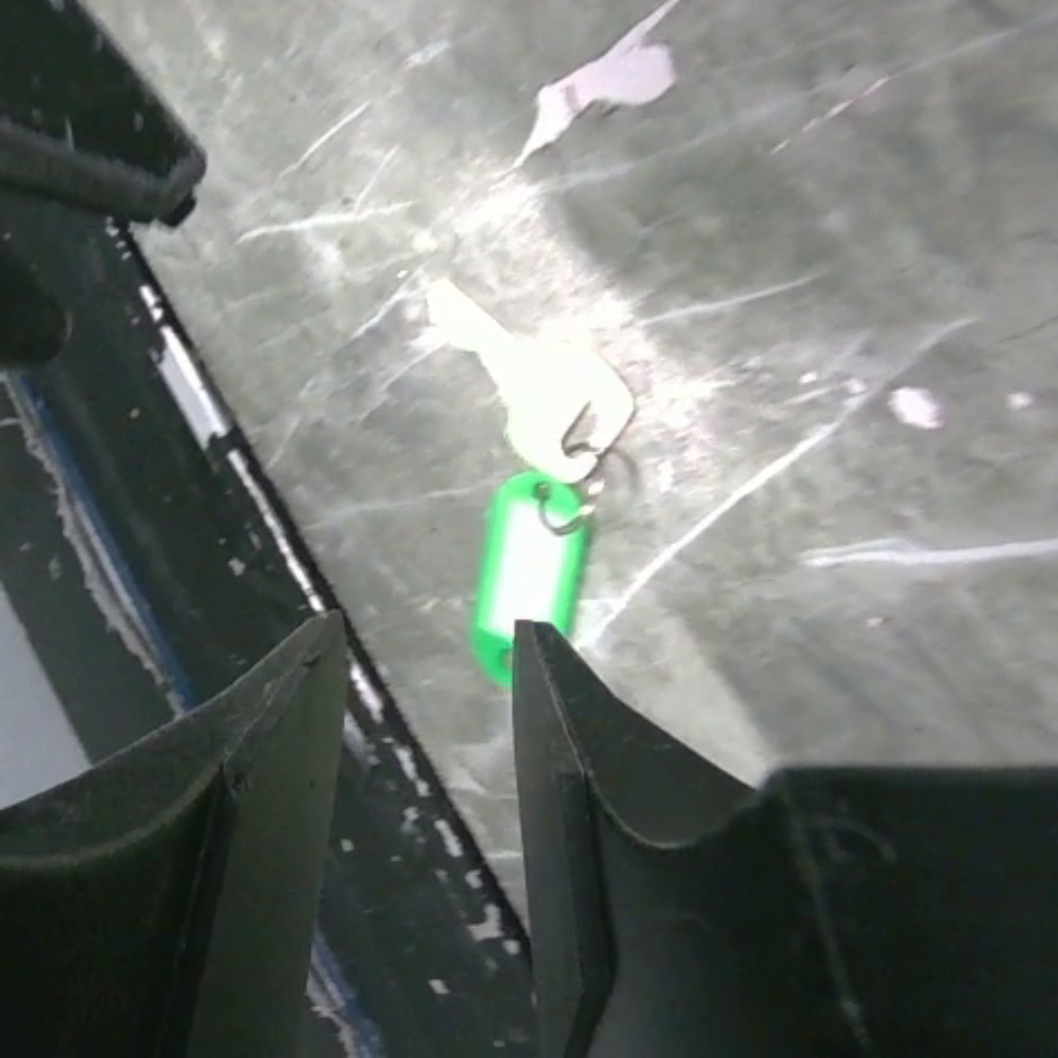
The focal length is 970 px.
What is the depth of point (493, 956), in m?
0.23
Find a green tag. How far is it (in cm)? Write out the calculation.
Position in the image: (531, 560)
Opposite edges: (481, 572), (579, 587)
Size in pixels = √((579 - 481)² + (587 - 572)²) = 99 px
True size ≈ 2.2 cm
Depth = focal length · true size / size in pixels = 970 · 2.2 / 99 = 21.6 cm
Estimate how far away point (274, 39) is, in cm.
22.4
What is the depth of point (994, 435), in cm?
15.6
